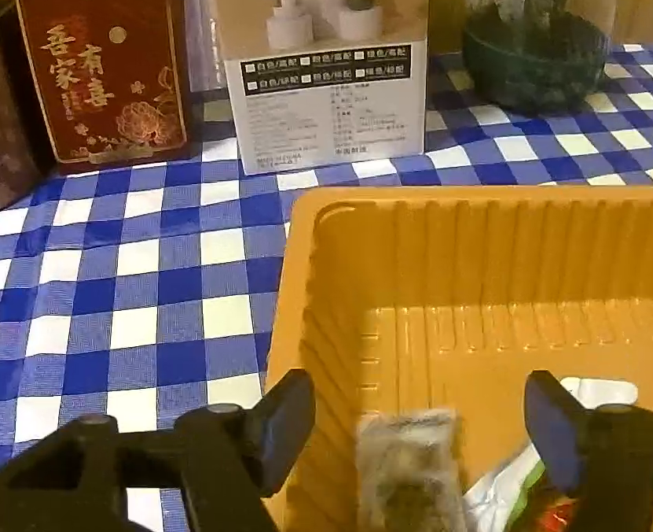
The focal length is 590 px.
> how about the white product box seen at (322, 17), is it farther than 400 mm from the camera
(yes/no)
no
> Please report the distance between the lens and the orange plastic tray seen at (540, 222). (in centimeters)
29.2
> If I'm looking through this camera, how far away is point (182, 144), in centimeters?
43.1
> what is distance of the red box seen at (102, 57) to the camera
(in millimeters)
367
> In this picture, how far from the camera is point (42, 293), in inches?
13.6
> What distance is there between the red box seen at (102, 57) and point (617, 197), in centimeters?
34.1
